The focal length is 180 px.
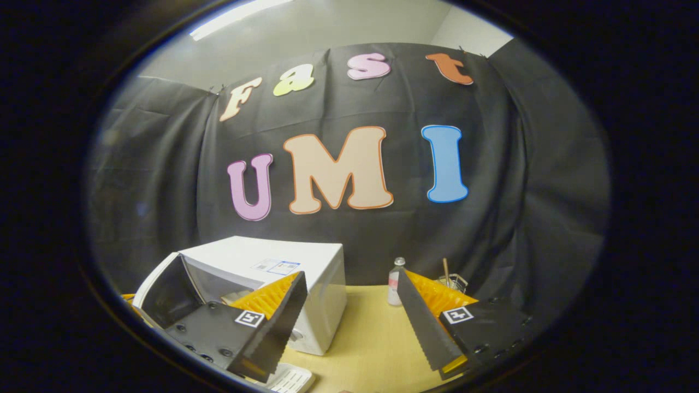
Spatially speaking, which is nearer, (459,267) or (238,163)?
(459,267)

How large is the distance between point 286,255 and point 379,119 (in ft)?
1.859

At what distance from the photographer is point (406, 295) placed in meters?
0.114

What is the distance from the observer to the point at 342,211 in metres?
0.585

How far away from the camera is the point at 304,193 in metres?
0.602

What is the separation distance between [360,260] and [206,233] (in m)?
0.891

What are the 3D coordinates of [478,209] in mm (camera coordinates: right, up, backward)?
(459, -36, -512)

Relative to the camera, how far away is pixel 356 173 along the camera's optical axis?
570mm

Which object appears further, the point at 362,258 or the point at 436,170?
the point at 362,258

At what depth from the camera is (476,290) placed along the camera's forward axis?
20.96 inches

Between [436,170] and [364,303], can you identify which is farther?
[436,170]

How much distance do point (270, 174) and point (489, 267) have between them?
3.328ft

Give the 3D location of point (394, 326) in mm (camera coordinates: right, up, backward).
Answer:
(117, -387, -348)

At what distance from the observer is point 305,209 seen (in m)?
0.605

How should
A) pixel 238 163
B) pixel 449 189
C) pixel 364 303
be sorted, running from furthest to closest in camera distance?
1. pixel 238 163
2. pixel 449 189
3. pixel 364 303

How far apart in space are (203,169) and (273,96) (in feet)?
2.015

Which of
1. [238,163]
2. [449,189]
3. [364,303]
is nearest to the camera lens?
[364,303]

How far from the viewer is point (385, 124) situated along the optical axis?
0.553 meters

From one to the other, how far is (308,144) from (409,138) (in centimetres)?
35.8

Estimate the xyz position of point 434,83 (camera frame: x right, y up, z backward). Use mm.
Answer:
(352, 560, -513)

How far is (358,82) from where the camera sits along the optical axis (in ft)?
1.875

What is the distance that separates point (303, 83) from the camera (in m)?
0.617

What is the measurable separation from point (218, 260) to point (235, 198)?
466mm
